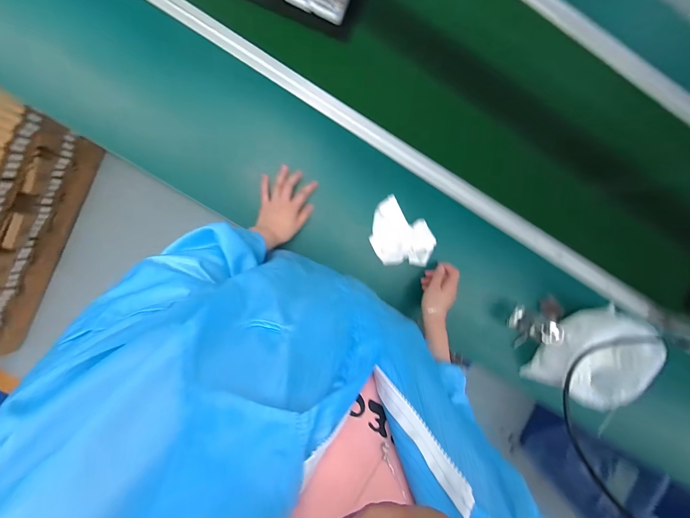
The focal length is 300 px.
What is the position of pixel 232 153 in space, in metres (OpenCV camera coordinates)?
(-0.276, -0.257, 0.736)

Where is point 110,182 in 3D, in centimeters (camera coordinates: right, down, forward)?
(-102.0, -33.3, 131.1)

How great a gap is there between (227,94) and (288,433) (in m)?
0.73

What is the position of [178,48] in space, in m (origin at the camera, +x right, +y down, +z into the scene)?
(-0.350, -0.442, 0.631)

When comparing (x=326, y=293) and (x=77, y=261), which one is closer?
(x=326, y=293)

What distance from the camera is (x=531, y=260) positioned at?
2.296 feet

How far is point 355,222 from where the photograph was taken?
0.77 metres

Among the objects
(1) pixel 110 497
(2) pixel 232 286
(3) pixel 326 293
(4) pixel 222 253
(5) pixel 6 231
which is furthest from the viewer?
(5) pixel 6 231

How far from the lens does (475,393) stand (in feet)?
4.83

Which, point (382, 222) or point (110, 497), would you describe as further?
point (382, 222)

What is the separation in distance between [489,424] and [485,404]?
0.283 feet

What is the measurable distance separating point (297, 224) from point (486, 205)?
434mm

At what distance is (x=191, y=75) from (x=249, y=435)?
2.472ft

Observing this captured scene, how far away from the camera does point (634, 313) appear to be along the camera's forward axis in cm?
63.2

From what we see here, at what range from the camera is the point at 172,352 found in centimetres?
18.9

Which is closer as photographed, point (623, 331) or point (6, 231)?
point (623, 331)

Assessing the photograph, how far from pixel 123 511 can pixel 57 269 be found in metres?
1.63

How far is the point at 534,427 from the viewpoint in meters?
1.29

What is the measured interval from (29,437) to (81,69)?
32.21 inches

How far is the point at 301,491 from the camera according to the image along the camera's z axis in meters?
0.16

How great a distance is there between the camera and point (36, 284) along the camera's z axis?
1.23 m

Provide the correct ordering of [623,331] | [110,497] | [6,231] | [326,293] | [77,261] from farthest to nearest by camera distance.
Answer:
1. [77,261]
2. [6,231]
3. [623,331]
4. [326,293]
5. [110,497]

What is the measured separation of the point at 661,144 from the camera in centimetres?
74.4
